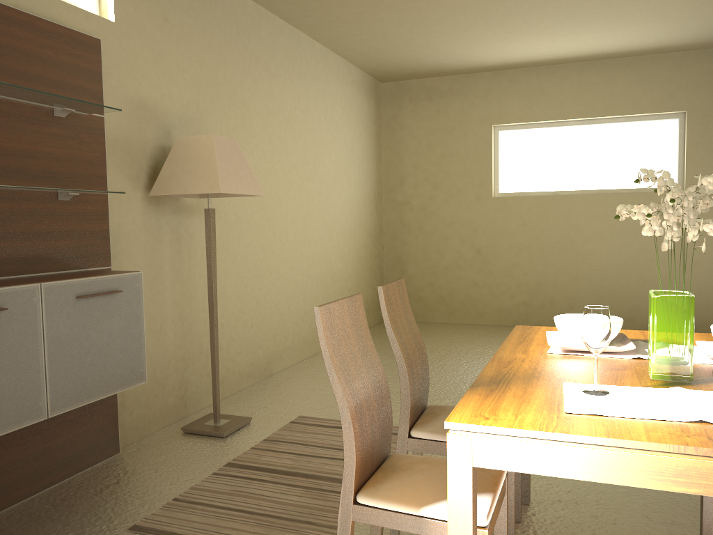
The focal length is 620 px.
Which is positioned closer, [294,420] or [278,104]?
[294,420]

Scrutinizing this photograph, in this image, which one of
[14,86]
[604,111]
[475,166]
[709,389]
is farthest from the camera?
[475,166]

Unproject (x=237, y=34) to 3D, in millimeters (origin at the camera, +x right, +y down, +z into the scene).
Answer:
(-890, -1735, 4600)

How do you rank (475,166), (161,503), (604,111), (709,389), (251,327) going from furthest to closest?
1. (475,166)
2. (604,111)
3. (251,327)
4. (161,503)
5. (709,389)

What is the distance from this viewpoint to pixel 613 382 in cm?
176

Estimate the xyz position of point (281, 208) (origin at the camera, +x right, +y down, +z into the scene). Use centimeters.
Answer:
(-64, -50, 528)

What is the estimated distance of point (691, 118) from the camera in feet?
21.3

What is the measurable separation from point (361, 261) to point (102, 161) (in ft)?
13.3

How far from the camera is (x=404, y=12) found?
5140 mm

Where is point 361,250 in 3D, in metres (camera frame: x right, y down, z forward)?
(0.06, -0.20, 7.10)

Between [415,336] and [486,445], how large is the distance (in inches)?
45.7

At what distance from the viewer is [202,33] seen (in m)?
4.20

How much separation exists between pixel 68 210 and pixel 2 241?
41 cm

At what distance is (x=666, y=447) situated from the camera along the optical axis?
4.20 feet

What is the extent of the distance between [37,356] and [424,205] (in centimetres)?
564

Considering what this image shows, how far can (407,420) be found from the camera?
2.34m

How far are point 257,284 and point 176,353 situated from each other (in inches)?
43.4

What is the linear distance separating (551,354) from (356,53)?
16.2ft

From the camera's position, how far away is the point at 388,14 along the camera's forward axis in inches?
203

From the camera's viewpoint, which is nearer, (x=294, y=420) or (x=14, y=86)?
(x=14, y=86)

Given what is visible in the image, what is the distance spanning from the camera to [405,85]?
7588 millimetres

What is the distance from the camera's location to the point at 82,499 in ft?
9.42

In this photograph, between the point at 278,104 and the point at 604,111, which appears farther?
the point at 604,111
